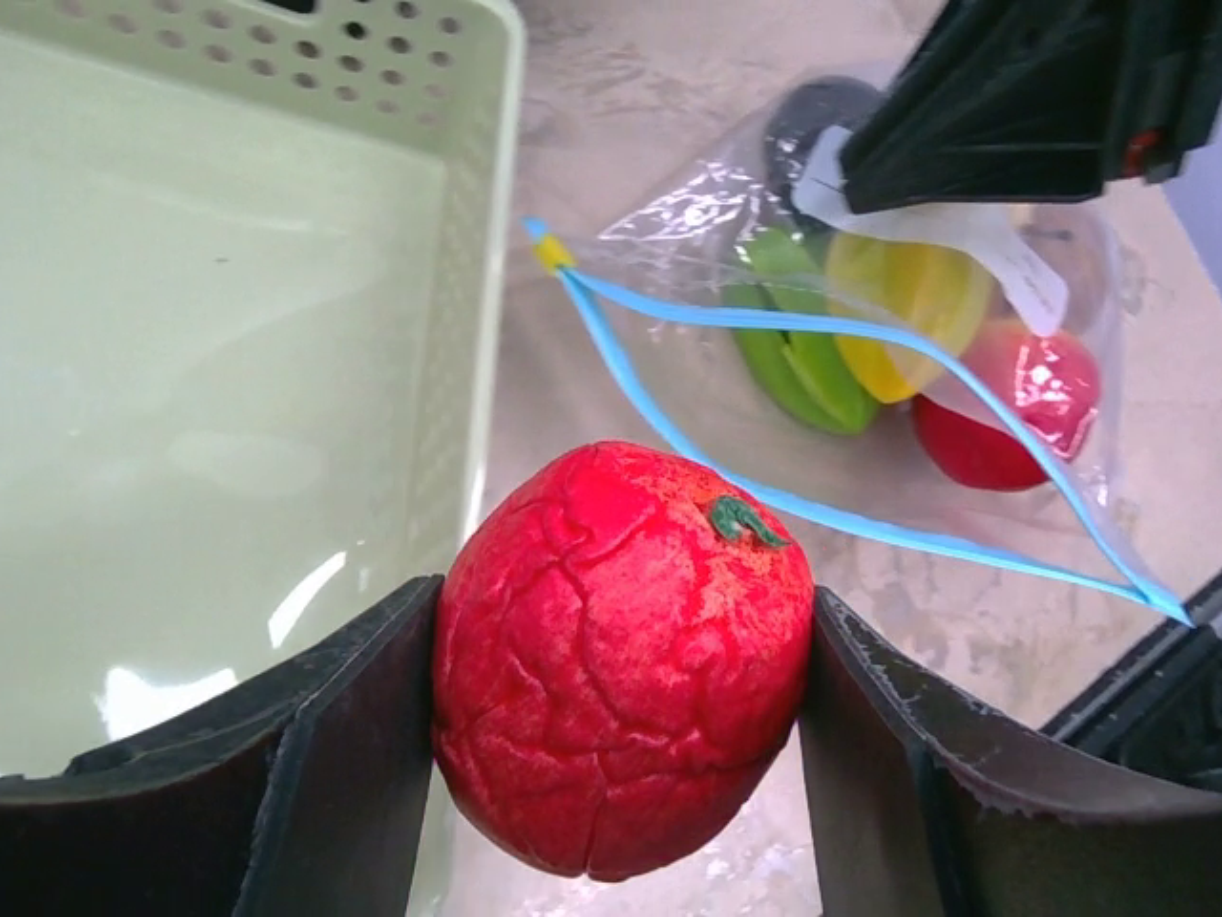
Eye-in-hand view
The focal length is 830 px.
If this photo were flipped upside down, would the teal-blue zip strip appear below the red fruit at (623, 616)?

yes

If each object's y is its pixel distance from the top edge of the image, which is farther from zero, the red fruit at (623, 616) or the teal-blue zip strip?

the red fruit

